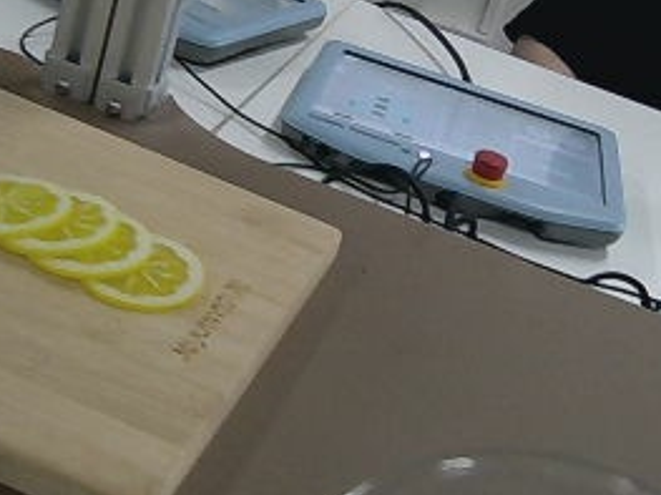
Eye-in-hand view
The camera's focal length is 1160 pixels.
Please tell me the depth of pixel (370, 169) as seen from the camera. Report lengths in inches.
Around 37 inches.
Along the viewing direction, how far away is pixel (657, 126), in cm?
Somewhere near 126 centimeters.
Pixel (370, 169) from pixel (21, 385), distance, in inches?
Best guess: 21 inches.
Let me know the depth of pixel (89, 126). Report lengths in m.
About 0.63 meters from the camera.
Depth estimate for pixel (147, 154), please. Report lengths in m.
Looks like 0.62 meters.
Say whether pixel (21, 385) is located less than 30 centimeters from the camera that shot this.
No
